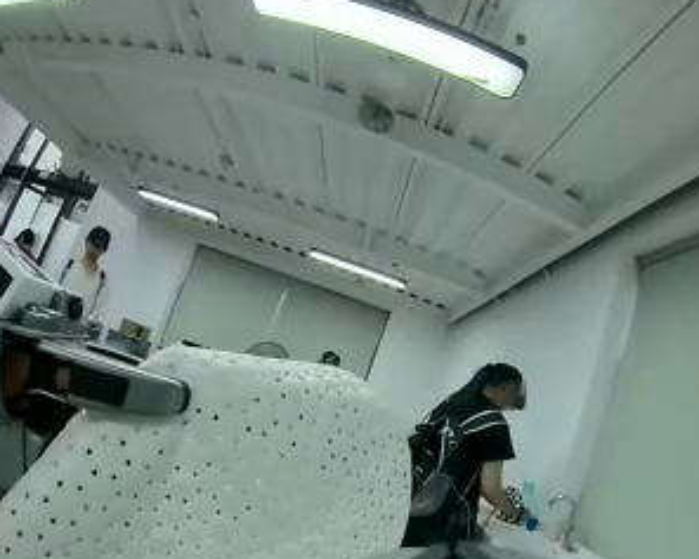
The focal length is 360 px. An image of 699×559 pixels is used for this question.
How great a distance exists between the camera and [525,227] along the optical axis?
267.1 cm

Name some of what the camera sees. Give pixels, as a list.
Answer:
- mat [185, 458]

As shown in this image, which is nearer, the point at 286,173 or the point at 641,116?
the point at 641,116

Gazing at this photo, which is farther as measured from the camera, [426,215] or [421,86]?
[426,215]

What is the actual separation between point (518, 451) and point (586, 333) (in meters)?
0.939

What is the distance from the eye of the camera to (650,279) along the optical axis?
162.4 centimetres

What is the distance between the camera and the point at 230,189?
13.587ft

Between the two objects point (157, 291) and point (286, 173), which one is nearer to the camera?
point (286, 173)

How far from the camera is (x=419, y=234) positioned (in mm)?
3631

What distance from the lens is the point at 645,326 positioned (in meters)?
1.501

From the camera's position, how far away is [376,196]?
3292 mm

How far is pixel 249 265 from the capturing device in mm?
5360

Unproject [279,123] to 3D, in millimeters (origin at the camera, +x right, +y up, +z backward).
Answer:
(-560, 1189, -2845)

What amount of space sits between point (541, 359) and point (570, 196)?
1169 millimetres

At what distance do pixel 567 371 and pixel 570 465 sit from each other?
0.622 m

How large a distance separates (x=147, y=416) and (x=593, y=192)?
247.3 cm

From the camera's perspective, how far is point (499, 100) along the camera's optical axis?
1.775 metres

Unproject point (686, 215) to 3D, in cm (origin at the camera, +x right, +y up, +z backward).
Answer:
(162.9, 43.4, -131.3)
